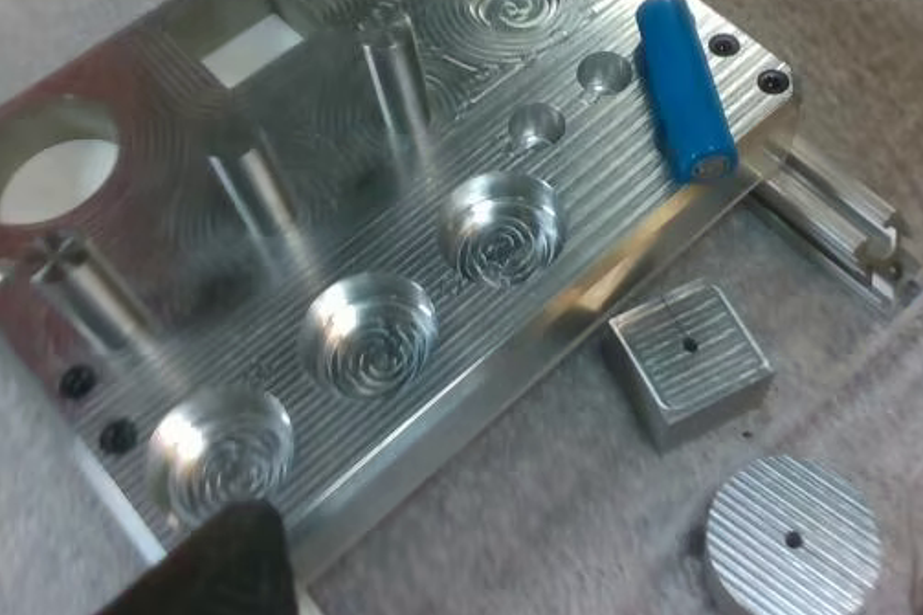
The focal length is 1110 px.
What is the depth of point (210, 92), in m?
0.375
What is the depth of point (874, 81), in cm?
44.0
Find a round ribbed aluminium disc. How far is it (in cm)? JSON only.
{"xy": [793, 544], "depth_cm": 32.2}
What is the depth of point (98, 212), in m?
0.352
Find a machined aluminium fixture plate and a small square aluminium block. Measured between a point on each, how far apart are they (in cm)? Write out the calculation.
Machined aluminium fixture plate: pixel (417, 190), depth ~ 35.3 cm
Small square aluminium block: pixel (689, 358), depth ~ 35.1 cm
Difference across the image ~ 10.1 cm
Depth difference = 35.3 - 35.1 = 0.2 cm
Straight-line distance = sqrt(difference across the image**2 + depth difference**2) = sqrt(10.1**2 + 0.2**2) = 10.1 cm
